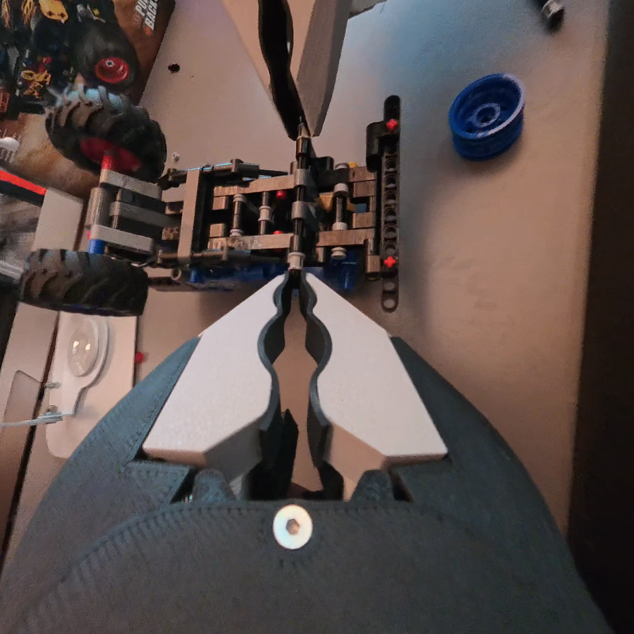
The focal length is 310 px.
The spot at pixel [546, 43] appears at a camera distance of 0.159 meters.
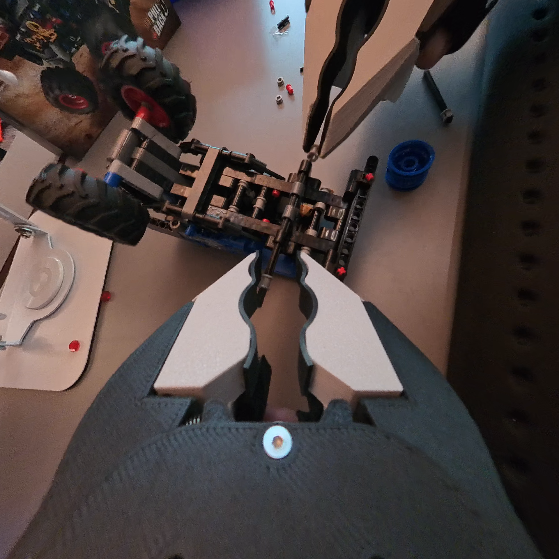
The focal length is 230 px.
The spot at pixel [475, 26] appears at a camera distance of 0.120 meters.
